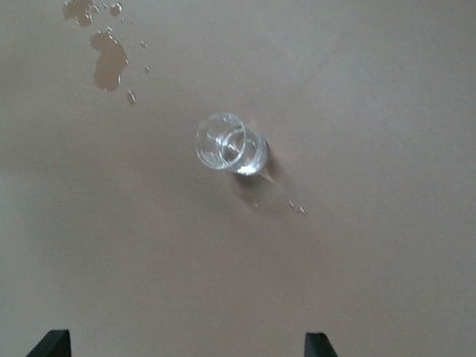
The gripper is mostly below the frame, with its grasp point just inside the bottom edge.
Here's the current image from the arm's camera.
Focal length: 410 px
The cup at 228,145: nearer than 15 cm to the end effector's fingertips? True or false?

False.

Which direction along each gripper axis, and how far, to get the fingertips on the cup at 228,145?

2.3 cm right, 7.9 cm up and 25.0 cm forward.

